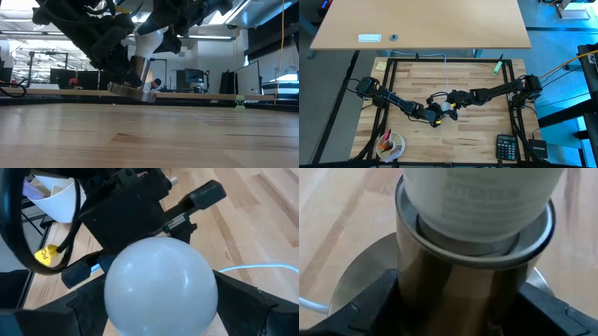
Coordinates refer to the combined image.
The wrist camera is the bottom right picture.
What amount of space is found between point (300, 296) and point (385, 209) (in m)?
0.087

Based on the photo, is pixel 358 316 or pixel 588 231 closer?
pixel 358 316

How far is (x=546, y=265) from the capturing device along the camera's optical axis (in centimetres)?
17.7

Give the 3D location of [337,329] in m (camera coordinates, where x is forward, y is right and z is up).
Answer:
(0.059, -0.026, -0.018)

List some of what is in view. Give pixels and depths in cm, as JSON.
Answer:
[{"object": "socket", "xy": [458, 283], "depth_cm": 7.0}]

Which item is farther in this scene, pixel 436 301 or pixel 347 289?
pixel 347 289

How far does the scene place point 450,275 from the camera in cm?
6.8

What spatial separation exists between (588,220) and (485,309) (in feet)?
0.483

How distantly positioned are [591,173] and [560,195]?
0.111 ft

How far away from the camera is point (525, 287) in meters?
0.090

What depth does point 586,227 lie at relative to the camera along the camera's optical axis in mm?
190

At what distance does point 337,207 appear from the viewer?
0.200 m

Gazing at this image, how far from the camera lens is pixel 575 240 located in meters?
0.186

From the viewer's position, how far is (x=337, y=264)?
178 mm

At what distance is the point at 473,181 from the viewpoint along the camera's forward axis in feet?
0.175

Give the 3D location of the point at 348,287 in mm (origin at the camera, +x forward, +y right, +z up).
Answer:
(125, -49, -17)

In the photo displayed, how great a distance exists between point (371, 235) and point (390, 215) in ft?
0.070

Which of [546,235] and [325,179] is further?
[325,179]
